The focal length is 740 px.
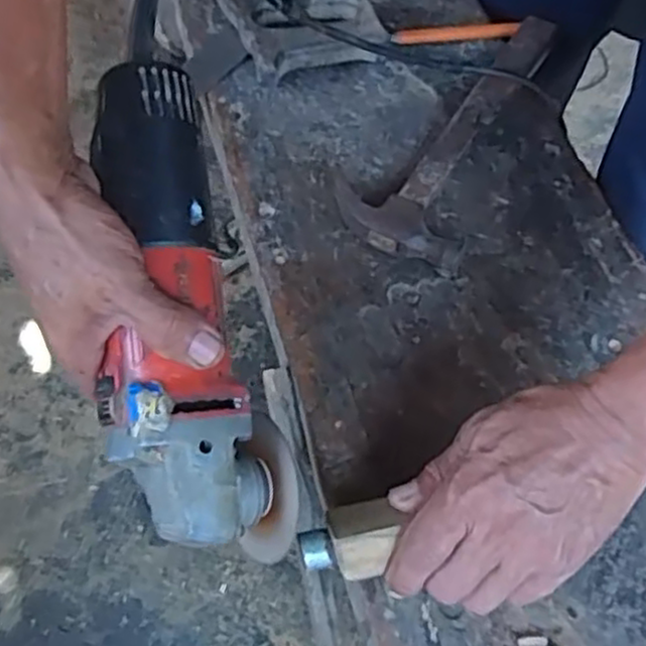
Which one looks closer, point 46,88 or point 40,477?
point 46,88

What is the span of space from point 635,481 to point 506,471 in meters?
0.067

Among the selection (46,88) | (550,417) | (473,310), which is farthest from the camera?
(473,310)

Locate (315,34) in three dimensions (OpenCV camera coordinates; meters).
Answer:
(-0.007, -0.229, 0.595)

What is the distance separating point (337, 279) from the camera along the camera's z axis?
19.96 inches

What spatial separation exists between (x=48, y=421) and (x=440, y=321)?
0.643m

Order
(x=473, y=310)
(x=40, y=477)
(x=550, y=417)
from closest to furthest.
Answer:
(x=550, y=417) < (x=473, y=310) < (x=40, y=477)

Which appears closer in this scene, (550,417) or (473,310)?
(550,417)

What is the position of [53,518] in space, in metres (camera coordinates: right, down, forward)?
(-0.329, 0.238, 0.877)

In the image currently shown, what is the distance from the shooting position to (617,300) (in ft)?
1.655

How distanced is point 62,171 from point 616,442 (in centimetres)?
28.6

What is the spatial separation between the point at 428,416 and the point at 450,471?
0.256ft

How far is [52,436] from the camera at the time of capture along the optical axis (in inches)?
36.78

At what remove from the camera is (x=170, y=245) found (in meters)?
0.357

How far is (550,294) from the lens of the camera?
50.7cm

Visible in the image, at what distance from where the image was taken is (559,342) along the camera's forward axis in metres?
0.484

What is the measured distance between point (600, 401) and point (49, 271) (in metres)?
0.264

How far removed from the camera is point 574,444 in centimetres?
35.8

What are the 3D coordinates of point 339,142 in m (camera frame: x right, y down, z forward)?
(0.011, -0.139, 0.576)

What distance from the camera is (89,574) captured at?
2.769 ft

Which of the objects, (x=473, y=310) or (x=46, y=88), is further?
(x=473, y=310)

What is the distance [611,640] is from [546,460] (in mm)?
114

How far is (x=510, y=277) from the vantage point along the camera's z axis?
1.684ft
